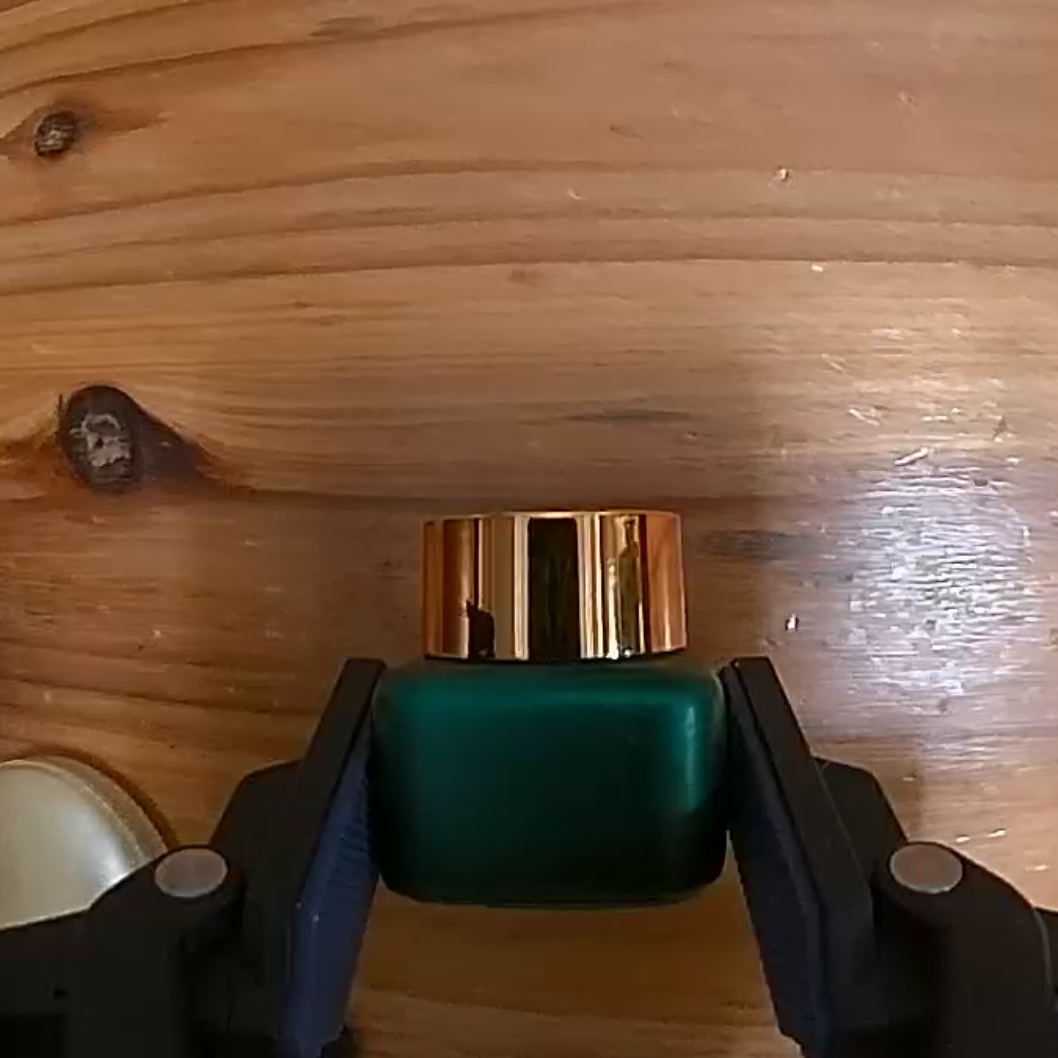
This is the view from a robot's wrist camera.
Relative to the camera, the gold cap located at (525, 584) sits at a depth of 9.9 cm.
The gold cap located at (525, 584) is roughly 1.5 cm across.
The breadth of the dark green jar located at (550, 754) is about 3.5 cm.
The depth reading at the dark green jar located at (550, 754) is 9.3 cm.
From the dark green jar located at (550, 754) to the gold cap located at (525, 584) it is 1.8 cm.
